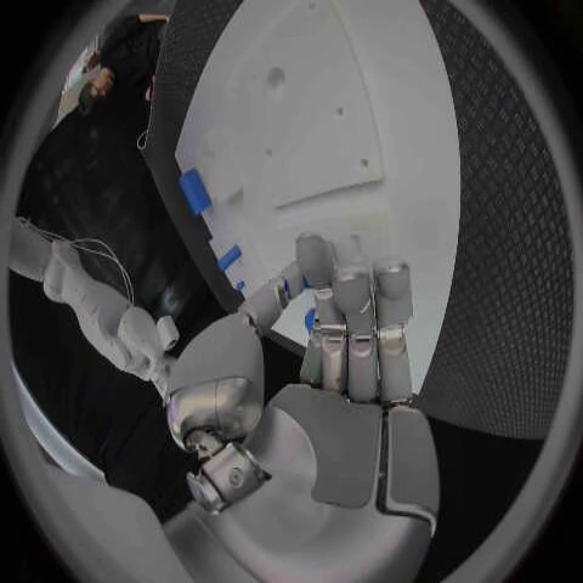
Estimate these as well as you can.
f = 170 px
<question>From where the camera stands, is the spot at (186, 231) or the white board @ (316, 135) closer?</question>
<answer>The white board @ (316, 135).</answer>
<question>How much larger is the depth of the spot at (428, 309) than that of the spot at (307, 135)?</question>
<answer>~2.0 cm.</answer>
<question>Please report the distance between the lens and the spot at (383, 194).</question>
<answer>~9.7 cm.</answer>
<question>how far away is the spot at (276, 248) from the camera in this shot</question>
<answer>~20.1 cm.</answer>
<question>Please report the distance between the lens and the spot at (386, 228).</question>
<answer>~10.3 cm.</answer>
